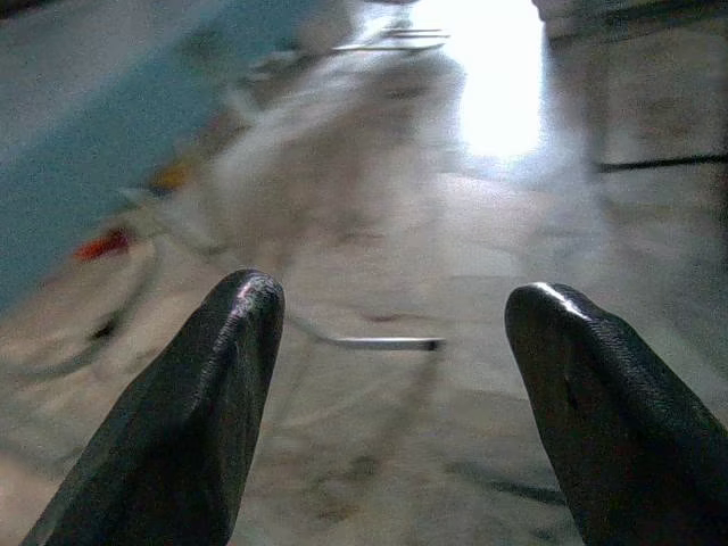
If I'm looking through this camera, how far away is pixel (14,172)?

19.6 cm.

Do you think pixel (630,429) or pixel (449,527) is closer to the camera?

Pixel (630,429) is nearer.

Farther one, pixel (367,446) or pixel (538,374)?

Pixel (367,446).

